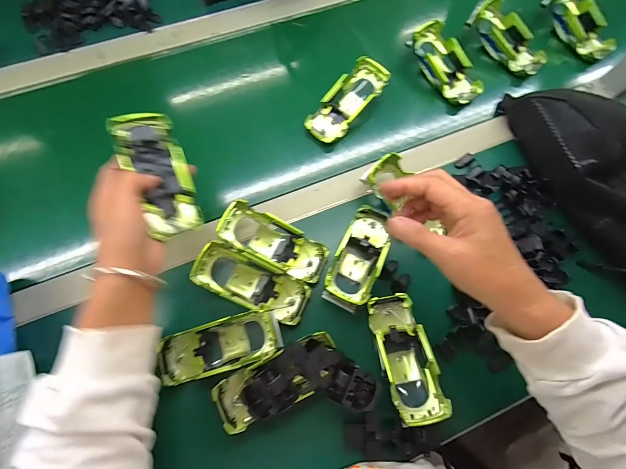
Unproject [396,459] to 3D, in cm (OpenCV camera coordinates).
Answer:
(8.7, 23.4, 31.7)

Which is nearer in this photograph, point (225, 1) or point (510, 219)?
point (510, 219)

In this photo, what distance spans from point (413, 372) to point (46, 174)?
2.046 ft

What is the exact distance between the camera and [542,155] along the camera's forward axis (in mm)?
425

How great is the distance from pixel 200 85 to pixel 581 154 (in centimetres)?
61.9

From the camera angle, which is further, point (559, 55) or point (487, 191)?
point (559, 55)

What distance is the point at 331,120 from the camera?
0.46 metres

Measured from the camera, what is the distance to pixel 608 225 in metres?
0.38

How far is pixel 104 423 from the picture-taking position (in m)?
0.24

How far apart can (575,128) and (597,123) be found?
22 mm

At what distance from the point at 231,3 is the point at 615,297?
2.376 ft

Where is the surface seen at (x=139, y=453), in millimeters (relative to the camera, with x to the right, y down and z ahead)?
(-152, 193, 267)

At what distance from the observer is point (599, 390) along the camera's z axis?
8.88 inches

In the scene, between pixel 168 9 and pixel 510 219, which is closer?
pixel 510 219

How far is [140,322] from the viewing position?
0.29 m

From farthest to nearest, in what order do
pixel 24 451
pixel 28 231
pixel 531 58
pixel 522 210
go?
1. pixel 531 58
2. pixel 28 231
3. pixel 522 210
4. pixel 24 451

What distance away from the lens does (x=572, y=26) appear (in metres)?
0.51

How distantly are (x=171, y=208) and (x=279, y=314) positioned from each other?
17.4 centimetres

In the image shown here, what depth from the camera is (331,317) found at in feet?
1.23

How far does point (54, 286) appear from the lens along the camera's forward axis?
0.41 m

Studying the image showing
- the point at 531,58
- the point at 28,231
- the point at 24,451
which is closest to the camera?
the point at 24,451

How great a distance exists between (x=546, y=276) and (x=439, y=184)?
0.23 meters

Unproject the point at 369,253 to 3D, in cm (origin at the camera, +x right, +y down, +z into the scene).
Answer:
(7.0, 2.4, 37.9)
